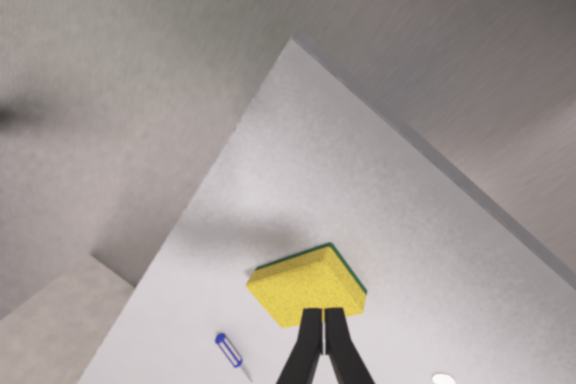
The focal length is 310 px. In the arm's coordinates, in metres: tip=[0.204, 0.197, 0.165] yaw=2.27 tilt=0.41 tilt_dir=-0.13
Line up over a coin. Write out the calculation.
Coin: pixel (443, 380)
Going straight down, the gripper lands at: (360, 203)
Offset right in the picture ≈ 0.105 m
Offset up in the picture ≈ -0.222 m
Picture right, in the arm's axes = (cos(yaw), sin(yaw)) = (cos(2.27), sin(2.27)) = (-0.644, 0.765)
Picture up, in the arm's axes = (-sin(yaw), cos(yaw)) = (-0.765, -0.644)
Move = offset right × picture right + offset up × picture up = 0.105 × (-0.644, 0.765) + (-0.222) × (-0.765, -0.644) = (0.102, 0.223) m
New position = tip + move = (0.204, 0.197) + (0.102, 0.223) = (0.306, 0.420) m
Distance to move = √(0.102² + 0.223²) = 0.245 m
Lined up before moving (within 0.02 m)? 0.245 ≥ 0.02, so no
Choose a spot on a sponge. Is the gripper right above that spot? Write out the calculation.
Sponge: pixel (307, 285)
Going straight down, the gripper lands at: (360, 203)
Offset right in the picture ≈ -0.042 m
Offset up in the picture ≈ -0.085 m
Picture right, in the arm's axes = (cos(yaw), sin(yaw)) = (cos(2.27), sin(2.27)) = (-0.644, 0.765)
Picture up, in the arm's axes = (-sin(yaw), cos(yaw)) = (-0.765, -0.644)
Move = offset right × picture right + offset up × picture up = -0.042 × (-0.644, 0.765) + (-0.085) × (-0.765, -0.644) = (0.092, 0.023) m
New position = tip + move = (0.204, 0.197) + (0.092, 0.023) = (0.296, 0.220) m
Distance to move = √(0.092² + 0.023²) = 0.095 m
Lined up (within 0.02 m)? 0.095 ≥ 0.02, so no
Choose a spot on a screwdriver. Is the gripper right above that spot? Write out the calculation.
Screwdriver: pixel (230, 352)
Going straight down, the gripper lands at: (360, 203)
Offset right in the picture ≈ -0.176 m
Offset up in the picture ≈ -0.287 m
Picture right, in the arm's axes = (cos(yaw), sin(yaw)) = (cos(2.27), sin(2.27)) = (-0.644, 0.765)
Picture up, in the arm's axes = (-sin(yaw), cos(yaw)) = (-0.765, -0.644)
Move = offset right × picture right + offset up × picture up = -0.176 × (-0.644, 0.765) + (-0.287) × (-0.765, -0.644) = (0.333, 0.050) m
New position = tip + move = (0.204, 0.197) + (0.333, 0.050) = (0.537, 0.247) m
Distance to move = √(0.333² + 0.050²) = 0.337 m
Lined up (within 0.02 m)? 0.337 ≥ 0.02, so no
